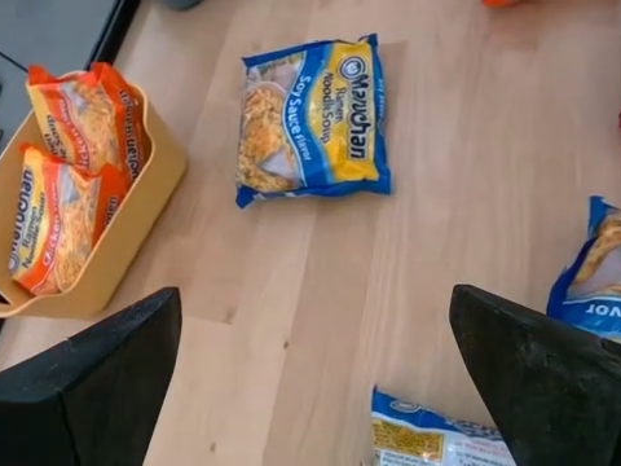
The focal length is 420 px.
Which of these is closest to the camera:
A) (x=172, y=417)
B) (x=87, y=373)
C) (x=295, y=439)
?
(x=87, y=373)

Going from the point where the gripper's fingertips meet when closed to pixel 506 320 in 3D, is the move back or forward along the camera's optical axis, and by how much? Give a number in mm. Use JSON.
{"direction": "back", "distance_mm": 23}

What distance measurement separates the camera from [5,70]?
2378 millimetres

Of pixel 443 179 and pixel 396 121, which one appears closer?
pixel 443 179

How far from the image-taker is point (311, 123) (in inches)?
12.28

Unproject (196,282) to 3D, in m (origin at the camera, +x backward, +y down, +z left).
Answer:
(-0.326, 0.039, 0.091)

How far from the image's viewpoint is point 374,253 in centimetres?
28.8

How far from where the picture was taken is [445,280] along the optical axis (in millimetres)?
265

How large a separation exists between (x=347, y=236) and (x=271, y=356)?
0.098 metres

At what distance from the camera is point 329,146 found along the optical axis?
0.300 metres

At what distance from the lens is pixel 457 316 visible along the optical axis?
0.106 meters

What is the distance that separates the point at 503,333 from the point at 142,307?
76 millimetres

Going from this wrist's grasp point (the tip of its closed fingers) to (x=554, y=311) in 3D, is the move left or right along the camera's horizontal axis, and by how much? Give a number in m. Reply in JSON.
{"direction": "right", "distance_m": 0.119}

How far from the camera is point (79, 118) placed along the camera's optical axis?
1.080 feet

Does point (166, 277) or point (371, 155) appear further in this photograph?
point (166, 277)

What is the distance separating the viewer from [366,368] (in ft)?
0.854

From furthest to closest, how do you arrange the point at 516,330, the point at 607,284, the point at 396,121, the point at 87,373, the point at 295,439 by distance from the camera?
the point at 396,121 → the point at 295,439 → the point at 607,284 → the point at 516,330 → the point at 87,373

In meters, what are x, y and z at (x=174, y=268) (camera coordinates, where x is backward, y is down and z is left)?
(-0.339, 0.029, 0.113)

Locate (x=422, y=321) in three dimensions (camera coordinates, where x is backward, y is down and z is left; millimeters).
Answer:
(-260, 54, -68)

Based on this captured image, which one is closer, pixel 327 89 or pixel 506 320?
pixel 506 320

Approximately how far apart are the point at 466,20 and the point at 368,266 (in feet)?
0.698

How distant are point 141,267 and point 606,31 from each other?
385 mm

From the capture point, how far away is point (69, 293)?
0.979 feet

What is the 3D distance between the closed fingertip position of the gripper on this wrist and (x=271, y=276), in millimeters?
200

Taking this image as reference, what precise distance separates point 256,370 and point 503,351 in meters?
0.221

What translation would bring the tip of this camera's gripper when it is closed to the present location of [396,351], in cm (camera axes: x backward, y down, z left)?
(-14.9, 5.2, -5.0)

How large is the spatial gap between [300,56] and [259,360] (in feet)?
0.787
